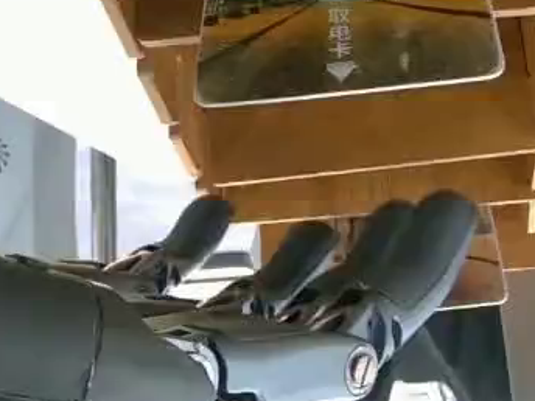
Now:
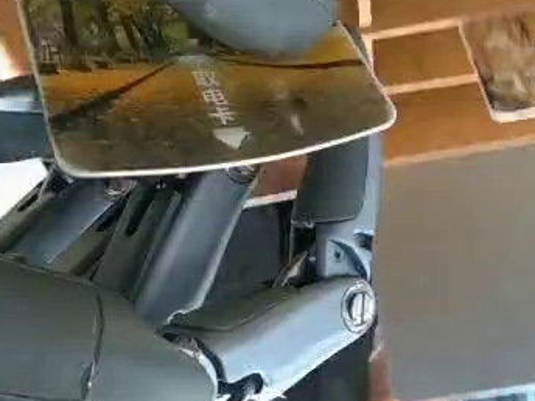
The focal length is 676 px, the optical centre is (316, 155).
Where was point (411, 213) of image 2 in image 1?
out of view
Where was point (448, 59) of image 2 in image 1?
out of view
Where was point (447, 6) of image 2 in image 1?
out of view
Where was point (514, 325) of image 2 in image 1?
out of view
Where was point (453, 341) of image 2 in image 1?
out of view
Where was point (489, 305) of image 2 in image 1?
out of view
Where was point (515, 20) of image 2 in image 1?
out of view
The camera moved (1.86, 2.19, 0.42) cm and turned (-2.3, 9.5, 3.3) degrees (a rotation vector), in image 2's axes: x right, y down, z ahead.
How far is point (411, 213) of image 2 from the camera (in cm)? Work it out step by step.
Same point in image 1: out of view, so can't triangulate
Depth ~ 41.5 cm
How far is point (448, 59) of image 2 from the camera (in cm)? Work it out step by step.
Same point in image 1: out of view, so can't triangulate
Depth ~ 21.3 cm
